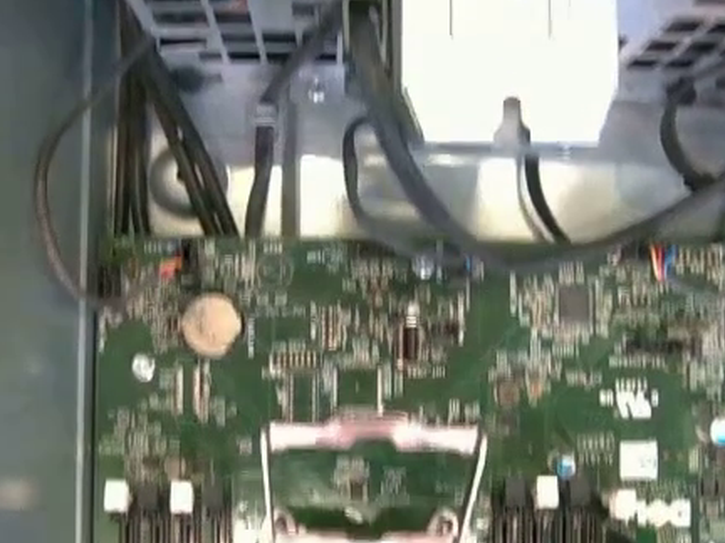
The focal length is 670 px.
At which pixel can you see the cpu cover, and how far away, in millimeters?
(375, 438), 219 millimeters

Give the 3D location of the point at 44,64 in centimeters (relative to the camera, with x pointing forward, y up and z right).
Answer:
(19.0, 5.9, -9.1)

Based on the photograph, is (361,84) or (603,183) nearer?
(361,84)

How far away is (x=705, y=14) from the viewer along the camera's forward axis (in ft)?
0.674

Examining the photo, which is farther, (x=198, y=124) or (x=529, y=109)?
(x=198, y=124)

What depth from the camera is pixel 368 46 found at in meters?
0.165

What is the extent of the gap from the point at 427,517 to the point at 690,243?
13.1 cm

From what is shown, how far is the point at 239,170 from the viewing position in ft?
0.804

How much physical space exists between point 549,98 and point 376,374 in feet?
0.358

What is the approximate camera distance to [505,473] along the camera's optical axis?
221 millimetres

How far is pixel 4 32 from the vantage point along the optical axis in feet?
0.544

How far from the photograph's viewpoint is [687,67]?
243 millimetres

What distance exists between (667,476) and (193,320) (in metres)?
0.168

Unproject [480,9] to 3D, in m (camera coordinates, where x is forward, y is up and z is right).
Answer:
(0.152, 0.058, 0.026)

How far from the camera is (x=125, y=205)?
0.780 ft

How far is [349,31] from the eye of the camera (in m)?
0.171

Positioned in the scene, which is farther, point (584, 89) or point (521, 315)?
point (521, 315)

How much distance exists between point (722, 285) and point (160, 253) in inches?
7.60
